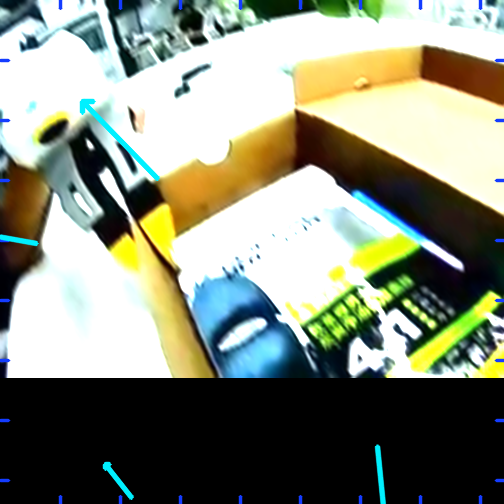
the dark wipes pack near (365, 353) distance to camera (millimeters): 126
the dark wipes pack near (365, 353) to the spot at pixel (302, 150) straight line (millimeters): 199
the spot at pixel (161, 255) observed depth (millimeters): 245
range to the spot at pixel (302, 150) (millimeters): 299
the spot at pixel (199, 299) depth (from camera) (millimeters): 190
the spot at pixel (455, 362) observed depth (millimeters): 105
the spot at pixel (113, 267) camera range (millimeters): 365
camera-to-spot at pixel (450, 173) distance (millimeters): 166
